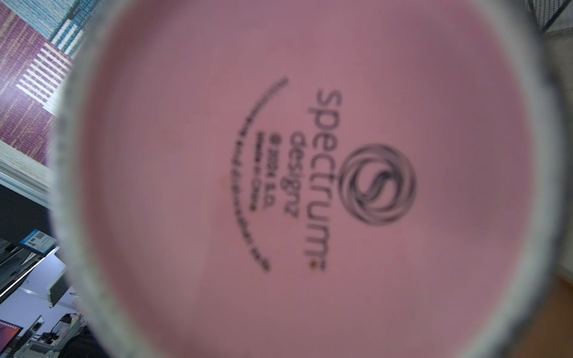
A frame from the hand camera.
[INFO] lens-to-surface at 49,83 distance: 50.1 centimetres
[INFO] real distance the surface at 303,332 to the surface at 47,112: 79.2 centimetres
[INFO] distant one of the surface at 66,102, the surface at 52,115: the surface at 52,115
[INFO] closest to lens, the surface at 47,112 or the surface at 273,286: the surface at 273,286
